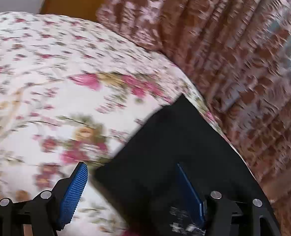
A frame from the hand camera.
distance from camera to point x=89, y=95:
21.1 cm
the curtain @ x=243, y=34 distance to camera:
38.2 cm
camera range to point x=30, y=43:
21.1 cm
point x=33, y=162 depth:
11.2 cm
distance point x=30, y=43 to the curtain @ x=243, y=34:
59.4 cm
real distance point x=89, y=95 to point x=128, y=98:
9.2 cm
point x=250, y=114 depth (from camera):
48.4 cm
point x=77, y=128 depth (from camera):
16.3 cm
